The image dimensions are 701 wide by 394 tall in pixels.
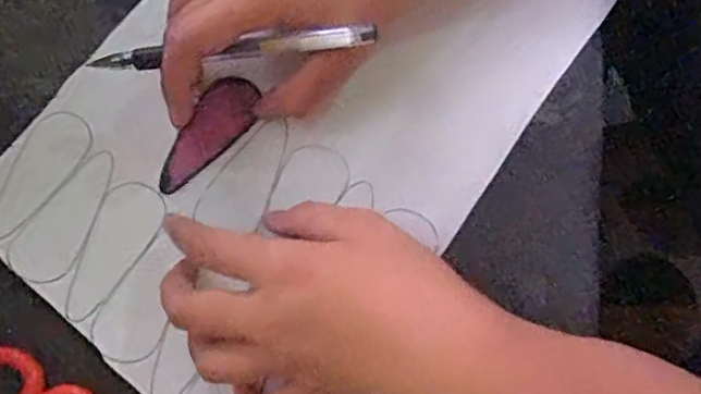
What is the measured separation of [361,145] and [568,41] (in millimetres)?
123

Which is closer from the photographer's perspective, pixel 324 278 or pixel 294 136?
pixel 324 278

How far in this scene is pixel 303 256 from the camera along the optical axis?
28.1cm

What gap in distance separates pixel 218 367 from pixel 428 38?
196 millimetres

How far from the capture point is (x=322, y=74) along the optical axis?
31.4 cm

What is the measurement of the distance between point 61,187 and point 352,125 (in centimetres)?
15.0

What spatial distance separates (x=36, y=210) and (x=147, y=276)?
0.224 feet

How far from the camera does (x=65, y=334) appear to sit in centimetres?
31.4

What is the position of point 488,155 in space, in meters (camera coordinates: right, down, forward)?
(0.069, -0.021, 0.340)

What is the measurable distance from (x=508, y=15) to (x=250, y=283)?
199 millimetres

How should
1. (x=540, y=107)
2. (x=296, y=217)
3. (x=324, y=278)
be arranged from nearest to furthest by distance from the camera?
(x=324, y=278), (x=296, y=217), (x=540, y=107)

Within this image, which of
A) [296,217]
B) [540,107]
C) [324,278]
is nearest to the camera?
[324,278]

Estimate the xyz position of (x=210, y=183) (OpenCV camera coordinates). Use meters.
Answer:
(-0.070, -0.007, 0.336)

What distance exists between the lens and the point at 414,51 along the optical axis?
1.158 feet

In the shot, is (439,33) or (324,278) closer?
(324,278)

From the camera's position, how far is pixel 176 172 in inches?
13.31

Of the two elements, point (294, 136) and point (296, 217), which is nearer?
point (296, 217)

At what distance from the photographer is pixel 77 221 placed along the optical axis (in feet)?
1.101

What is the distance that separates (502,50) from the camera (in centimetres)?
35.6

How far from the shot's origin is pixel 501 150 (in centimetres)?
33.9

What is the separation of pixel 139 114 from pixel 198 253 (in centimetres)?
9.4

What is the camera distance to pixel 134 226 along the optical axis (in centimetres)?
33.2

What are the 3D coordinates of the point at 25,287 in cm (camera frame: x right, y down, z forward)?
(-15.5, 4.3, 32.2)
